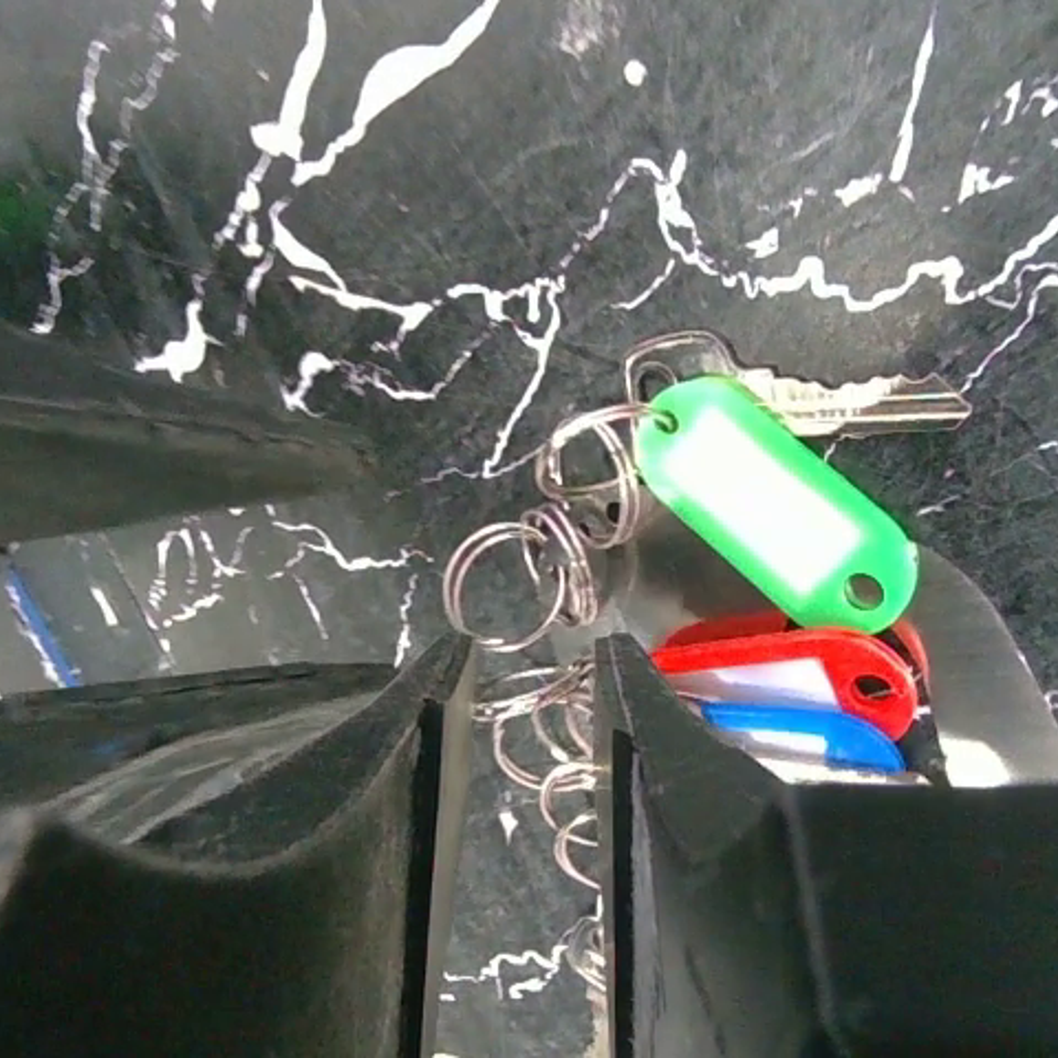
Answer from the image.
**Whats the length of the green-tagged key seen at (737, 474)
(A) 0.048 m (B) 0.011 m (C) 0.023 m**
A

**Measure the width of the green-tagged key seen at (737, 474) from the image.
(A) 0.021 m (B) 0.066 m (C) 0.118 m (D) 0.037 m**
A

**the depth at the green-tagged key seen at (737, 474)?
(A) 0.092 m (B) 0.143 m**
B

